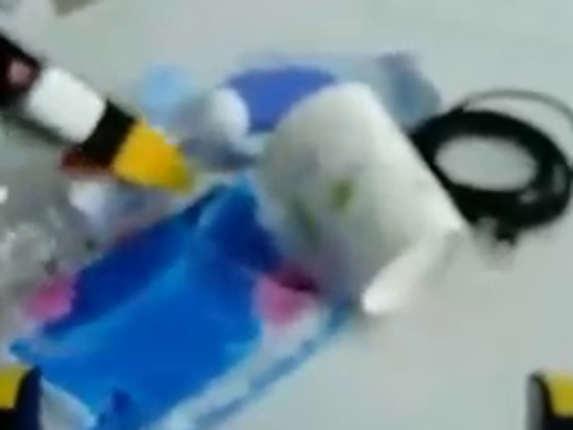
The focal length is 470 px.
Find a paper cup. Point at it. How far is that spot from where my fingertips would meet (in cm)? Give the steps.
Where the fingertips would meet: at (313, 361), depth: about 12.8 cm
Paper cup: at (369, 218), depth: about 16.9 cm
Forward = object depth - fingertip depth = 16.9 - 12.8 = 4.1 cm
Right of the fingertips: about 2.4 cm
Down from the fingertips: about -3.8 cm
Distance = sqrt(forward^2 + right^2 + down^2) = sqrt(4.1^2 + 2.4^2 + (-3.8)^2) = 6.1 cm
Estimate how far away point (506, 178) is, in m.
0.247
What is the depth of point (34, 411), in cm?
8.4
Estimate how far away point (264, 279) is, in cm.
20.8
